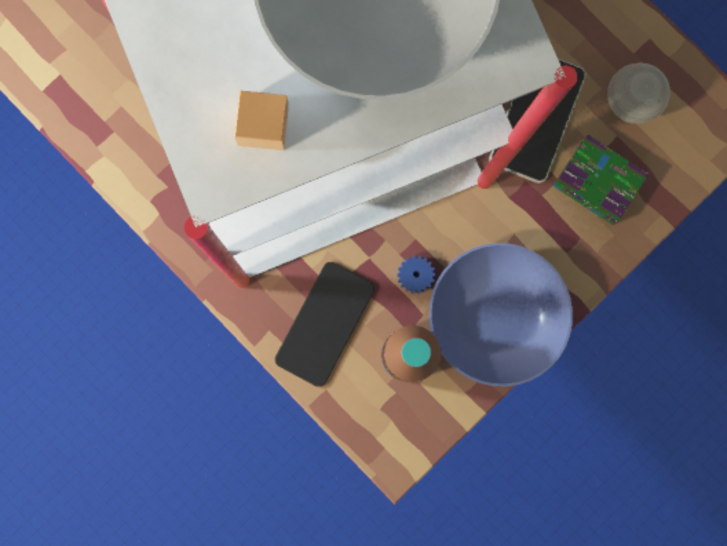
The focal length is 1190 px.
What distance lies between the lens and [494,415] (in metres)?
2.123

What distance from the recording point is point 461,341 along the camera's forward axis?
142.3cm

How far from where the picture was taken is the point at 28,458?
2.093 meters

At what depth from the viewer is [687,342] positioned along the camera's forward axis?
2145 millimetres

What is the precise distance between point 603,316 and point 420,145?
1041mm

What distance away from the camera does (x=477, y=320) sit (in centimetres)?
143.0

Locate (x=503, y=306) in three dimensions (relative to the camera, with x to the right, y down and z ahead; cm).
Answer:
(16.7, 4.0, 143.3)

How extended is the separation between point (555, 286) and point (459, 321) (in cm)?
12.1

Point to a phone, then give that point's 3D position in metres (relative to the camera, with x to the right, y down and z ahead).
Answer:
(324, 324), at (-0.047, 0.062, 1.421)

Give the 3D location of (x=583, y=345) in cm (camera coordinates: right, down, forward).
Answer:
(39.2, 12.9, 213.9)

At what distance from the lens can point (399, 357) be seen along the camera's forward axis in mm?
1289

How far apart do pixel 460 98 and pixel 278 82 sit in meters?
0.145

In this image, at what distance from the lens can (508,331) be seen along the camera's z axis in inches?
56.31

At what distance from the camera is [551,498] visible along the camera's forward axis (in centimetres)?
211.3

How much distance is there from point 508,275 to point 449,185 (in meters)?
0.129

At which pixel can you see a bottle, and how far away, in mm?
(411, 353), 1265 mm
